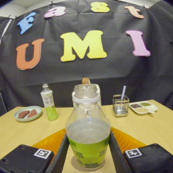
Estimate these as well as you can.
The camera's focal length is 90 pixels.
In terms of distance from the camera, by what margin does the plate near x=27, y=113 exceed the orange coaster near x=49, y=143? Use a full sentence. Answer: The range offset of the plate near x=27, y=113 beyond the orange coaster near x=49, y=143 is 0.407 metres.
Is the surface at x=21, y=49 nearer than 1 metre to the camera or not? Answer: Yep
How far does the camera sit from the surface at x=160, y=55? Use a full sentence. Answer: The camera is separated from the surface at x=160, y=55 by 0.574 metres.
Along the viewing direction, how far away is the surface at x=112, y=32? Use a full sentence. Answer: The surface at x=112, y=32 appears at a camera distance of 0.600 metres.
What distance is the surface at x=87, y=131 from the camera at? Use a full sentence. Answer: The distance from the camera to the surface at x=87, y=131 comes out to 0.091 metres.
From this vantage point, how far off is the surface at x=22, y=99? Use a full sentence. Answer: Measured from the camera, the surface at x=22, y=99 is 0.679 metres away.
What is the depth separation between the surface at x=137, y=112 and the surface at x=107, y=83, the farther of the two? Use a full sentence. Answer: The difference in camera distance, the surface at x=107, y=83 minus the surface at x=137, y=112, is 0.224 metres.
